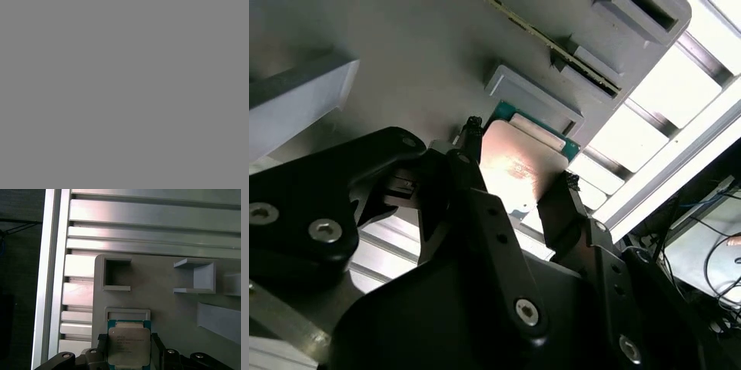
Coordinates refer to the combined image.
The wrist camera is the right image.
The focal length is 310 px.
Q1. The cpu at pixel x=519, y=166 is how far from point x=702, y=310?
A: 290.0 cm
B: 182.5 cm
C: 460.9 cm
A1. B

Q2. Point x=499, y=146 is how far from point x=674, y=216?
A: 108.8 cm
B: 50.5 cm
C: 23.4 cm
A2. A

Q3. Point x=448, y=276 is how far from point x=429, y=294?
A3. 0.7 cm

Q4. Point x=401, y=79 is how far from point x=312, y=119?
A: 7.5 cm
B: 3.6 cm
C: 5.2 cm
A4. C

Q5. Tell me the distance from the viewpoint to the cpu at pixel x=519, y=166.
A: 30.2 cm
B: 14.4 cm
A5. B

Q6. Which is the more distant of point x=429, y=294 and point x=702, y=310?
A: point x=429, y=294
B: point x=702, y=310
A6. B

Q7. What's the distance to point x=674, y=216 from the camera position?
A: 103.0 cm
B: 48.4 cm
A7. A

